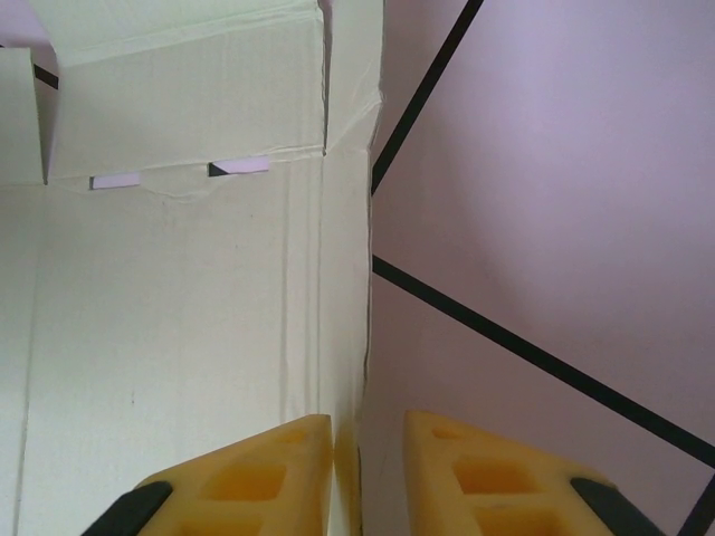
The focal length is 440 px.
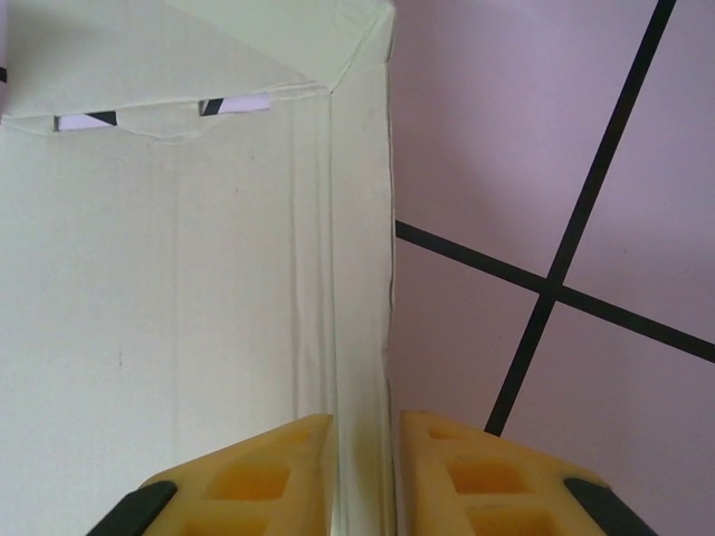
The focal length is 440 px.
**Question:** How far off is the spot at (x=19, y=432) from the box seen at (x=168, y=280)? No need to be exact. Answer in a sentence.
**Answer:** The 3D distance between the box seen at (x=168, y=280) and the spot at (x=19, y=432) comes to 60 millimetres.

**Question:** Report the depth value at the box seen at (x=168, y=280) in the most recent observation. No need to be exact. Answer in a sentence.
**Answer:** The box seen at (x=168, y=280) in the most recent observation lies at roughly 115 millimetres from the camera.

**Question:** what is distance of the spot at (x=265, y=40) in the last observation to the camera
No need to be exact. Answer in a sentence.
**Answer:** The spot at (x=265, y=40) in the last observation lies at roughly 116 millimetres from the camera.

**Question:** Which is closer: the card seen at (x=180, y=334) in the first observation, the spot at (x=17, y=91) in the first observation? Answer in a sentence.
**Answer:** Measured from the camera, the closer of the card seen at (x=180, y=334) in the first observation and the spot at (x=17, y=91) in the first observation is the card seen at (x=180, y=334) in the first observation.

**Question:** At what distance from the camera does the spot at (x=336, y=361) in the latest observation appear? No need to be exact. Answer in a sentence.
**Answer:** The distance from the camera to the spot at (x=336, y=361) in the latest observation is 107 millimetres.

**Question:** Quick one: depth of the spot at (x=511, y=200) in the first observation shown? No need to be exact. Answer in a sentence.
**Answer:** The spot at (x=511, y=200) in the first observation shown lies at roughly 110 millimetres from the camera.

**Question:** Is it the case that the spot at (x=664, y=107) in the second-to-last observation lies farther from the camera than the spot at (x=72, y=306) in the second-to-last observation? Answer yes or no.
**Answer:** no

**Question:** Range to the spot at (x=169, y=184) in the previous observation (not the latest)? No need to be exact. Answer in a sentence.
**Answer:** In camera coordinates, the spot at (x=169, y=184) in the previous observation (not the latest) has a depth of 138 millimetres.

